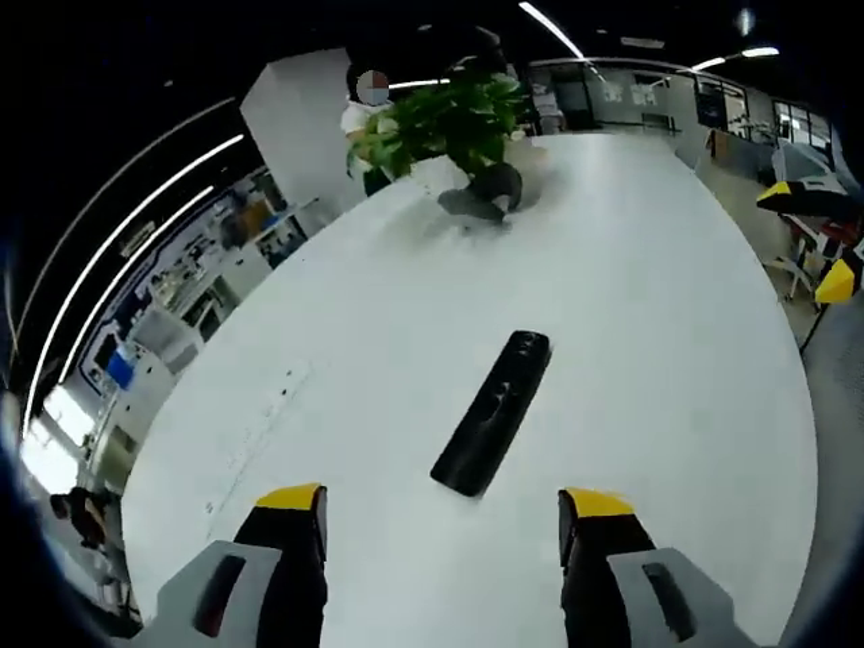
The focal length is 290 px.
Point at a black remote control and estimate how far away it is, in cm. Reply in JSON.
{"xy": [466, 466], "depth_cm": 18.6}
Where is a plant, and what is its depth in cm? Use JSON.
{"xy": [466, 118], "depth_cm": 37.3}
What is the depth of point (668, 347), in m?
0.199
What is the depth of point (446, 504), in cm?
18.2
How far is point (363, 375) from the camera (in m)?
0.299
